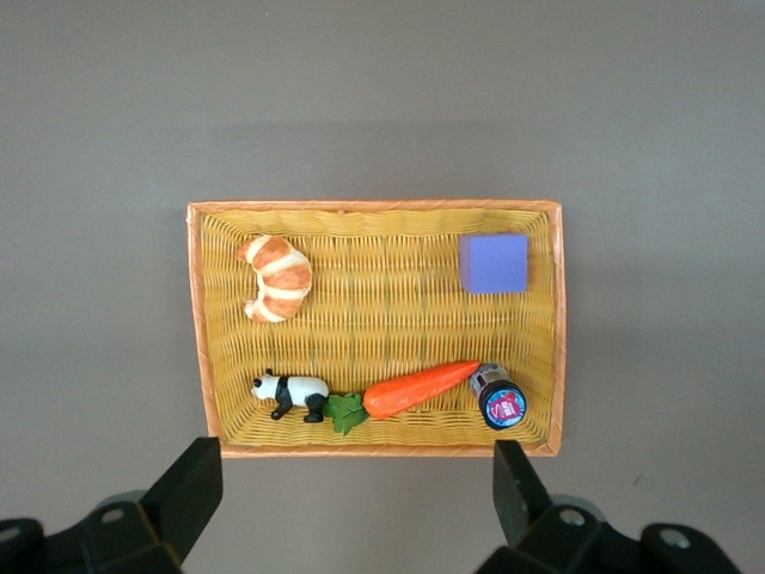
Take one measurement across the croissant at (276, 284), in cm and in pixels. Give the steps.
Real size ≈ 9.7 cm
Edge pixels: (267, 234), (284, 320)
Size in pixels = √((284 - 267)² + (320 - 234)²) = 88 px
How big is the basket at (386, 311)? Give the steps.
Real size ≈ 39.7 cm
Edge pixels: (195, 328), (564, 328)
Size in pixels = 564 - 195 = 369 px
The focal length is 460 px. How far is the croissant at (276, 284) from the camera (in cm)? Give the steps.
Distance from the camera = focal length · real size / size in pixels = 460 · 9.7 / 88 = 50.7 cm
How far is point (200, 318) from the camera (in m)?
0.498
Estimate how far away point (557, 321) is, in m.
0.495
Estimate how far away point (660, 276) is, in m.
0.559
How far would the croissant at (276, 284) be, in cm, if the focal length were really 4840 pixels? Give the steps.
Distance from the camera = focal length · real size / size in pixels = 4840 · 9.7 / 88 = 533.5 cm
